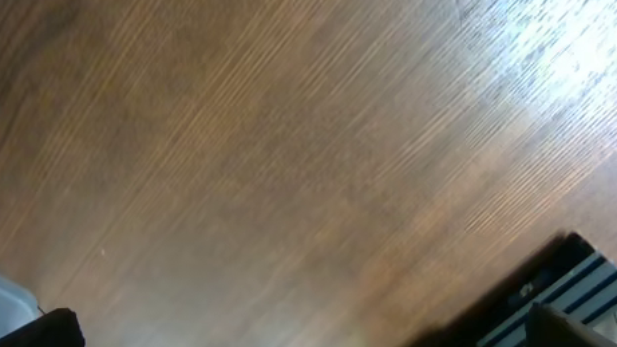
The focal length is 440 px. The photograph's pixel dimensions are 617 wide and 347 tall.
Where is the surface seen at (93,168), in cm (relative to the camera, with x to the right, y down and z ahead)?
(-12.5, -0.3, 24.6)

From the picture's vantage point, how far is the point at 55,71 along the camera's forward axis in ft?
0.720

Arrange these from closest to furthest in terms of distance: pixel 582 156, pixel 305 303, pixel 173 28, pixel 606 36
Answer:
1. pixel 173 28
2. pixel 606 36
3. pixel 582 156
4. pixel 305 303

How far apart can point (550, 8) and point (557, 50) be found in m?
0.023

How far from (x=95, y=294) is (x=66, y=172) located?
93mm

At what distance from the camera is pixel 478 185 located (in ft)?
0.900

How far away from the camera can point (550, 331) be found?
88 mm

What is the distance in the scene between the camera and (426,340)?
0.334 m

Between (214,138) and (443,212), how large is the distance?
151 millimetres

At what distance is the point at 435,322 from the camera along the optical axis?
0.326 metres

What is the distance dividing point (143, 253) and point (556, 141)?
264mm

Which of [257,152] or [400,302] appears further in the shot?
[400,302]

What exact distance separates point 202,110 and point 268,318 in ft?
0.522

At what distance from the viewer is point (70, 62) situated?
218 millimetres

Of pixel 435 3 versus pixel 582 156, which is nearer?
pixel 435 3

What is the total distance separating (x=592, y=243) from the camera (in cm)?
30.4

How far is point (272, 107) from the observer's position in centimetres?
23.9

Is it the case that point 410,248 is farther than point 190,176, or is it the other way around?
point 410,248

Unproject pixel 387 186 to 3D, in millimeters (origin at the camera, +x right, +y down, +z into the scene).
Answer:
(48, 8, 269)

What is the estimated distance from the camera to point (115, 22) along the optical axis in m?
0.212

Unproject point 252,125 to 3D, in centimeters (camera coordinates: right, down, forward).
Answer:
(-3.2, -2.7, 24.3)

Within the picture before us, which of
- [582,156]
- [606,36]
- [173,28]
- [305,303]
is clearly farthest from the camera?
[305,303]

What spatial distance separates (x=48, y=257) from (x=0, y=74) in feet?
0.391
